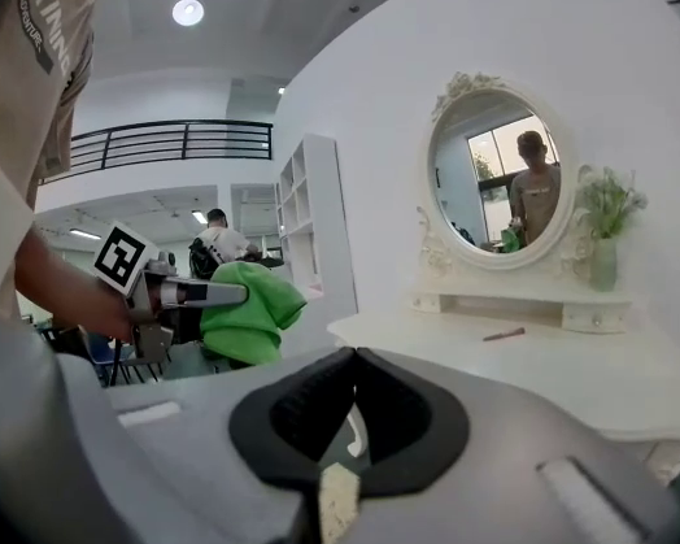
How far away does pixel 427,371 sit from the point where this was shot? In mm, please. 78 mm
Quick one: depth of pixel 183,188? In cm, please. 254.3 cm
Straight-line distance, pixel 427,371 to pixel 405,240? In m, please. 0.913 m
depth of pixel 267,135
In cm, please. 311.5 cm
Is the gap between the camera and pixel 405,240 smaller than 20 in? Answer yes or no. No
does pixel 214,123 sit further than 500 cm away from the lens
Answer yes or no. No
